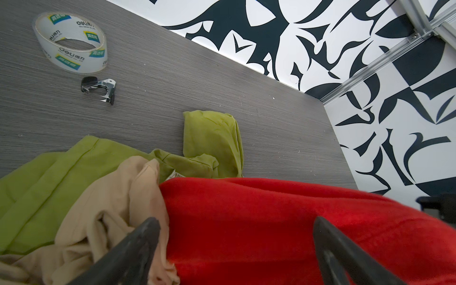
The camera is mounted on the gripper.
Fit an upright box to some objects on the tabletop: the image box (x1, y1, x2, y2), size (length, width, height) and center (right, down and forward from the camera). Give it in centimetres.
clear tape roll: [32, 12, 107, 74]; [8.9, 8.7, 4.9]; [-27.6, -16.3, 29.2] cm

